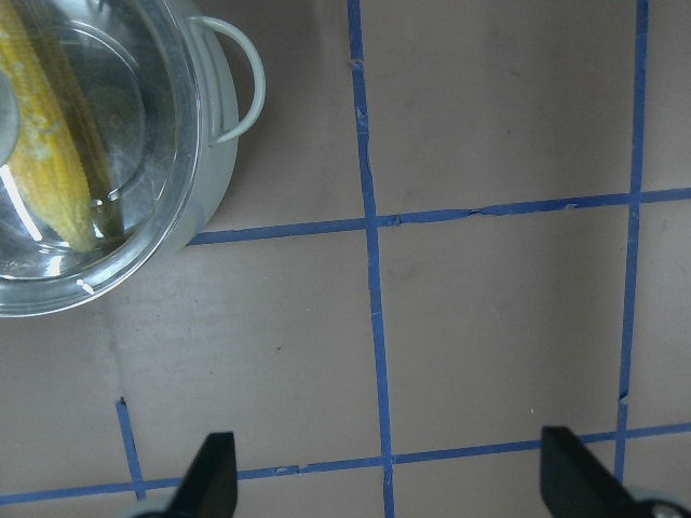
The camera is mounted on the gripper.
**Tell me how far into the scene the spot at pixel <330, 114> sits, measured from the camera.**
I'd estimate 16in.

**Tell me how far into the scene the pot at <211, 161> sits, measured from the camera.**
I'd estimate 12in.

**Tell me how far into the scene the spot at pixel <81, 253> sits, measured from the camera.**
I'd estimate 14in.

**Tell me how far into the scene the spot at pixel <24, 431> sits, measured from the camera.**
I'd estimate 18in.

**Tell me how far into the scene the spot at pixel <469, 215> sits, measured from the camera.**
I'd estimate 17in.

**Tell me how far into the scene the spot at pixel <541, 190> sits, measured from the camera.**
I'd estimate 17in.

